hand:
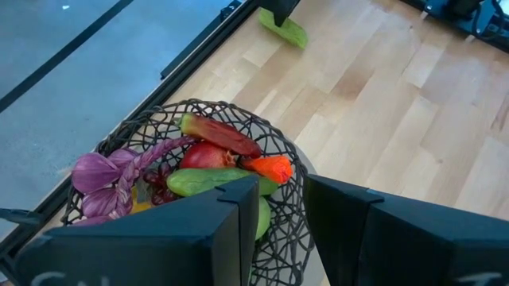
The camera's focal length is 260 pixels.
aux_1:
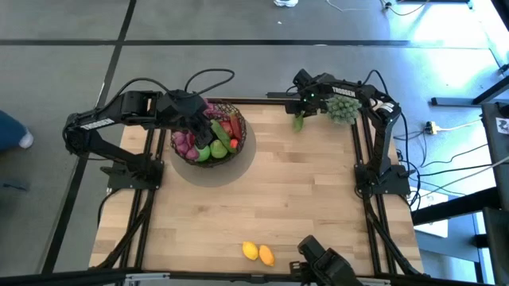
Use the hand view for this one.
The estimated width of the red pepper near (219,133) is 1.3 in.
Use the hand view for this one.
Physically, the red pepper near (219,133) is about 4.7 in in length.
